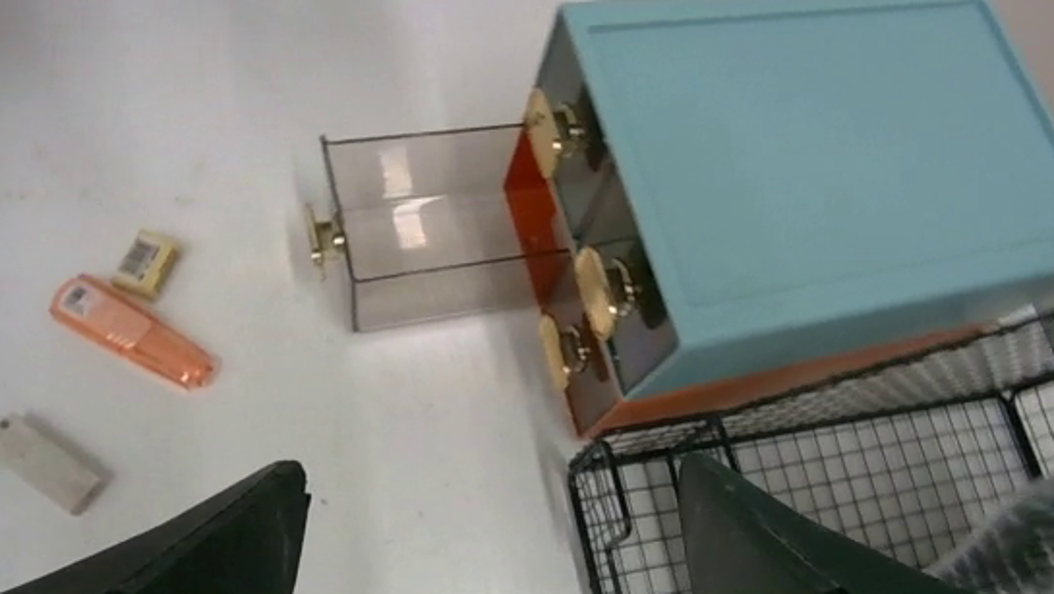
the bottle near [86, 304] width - 2.5 centimetres
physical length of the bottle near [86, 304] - 8.6 centimetres
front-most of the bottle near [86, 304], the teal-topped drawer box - The teal-topped drawer box
